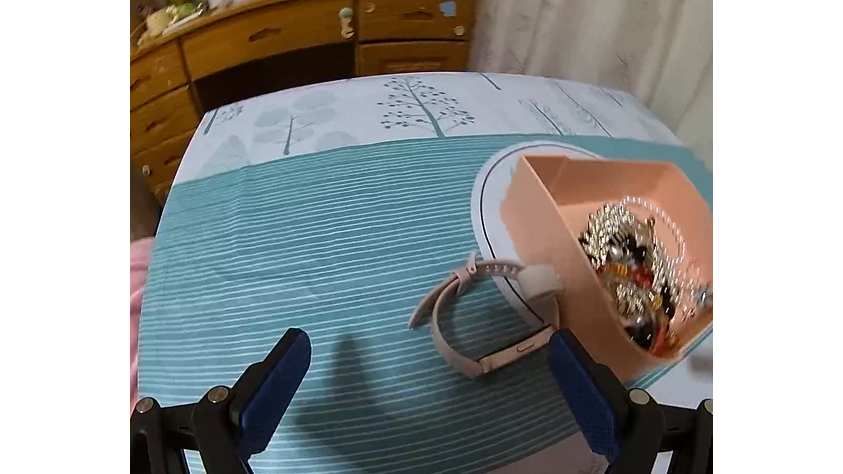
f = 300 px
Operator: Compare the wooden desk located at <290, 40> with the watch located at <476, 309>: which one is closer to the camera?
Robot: watch
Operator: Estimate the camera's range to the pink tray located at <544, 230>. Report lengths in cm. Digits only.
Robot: 14.4
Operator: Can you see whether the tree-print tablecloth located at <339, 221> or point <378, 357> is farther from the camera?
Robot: tree-print tablecloth located at <339, 221>
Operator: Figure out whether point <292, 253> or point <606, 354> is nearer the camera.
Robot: point <606, 354>
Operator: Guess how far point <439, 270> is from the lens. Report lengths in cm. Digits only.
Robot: 16.4
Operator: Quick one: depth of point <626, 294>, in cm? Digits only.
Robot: 13.8
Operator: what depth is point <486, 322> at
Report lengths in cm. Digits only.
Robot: 14.7
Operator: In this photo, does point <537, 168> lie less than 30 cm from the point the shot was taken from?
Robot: Yes
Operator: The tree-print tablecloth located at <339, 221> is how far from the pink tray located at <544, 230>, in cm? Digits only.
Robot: 11.8
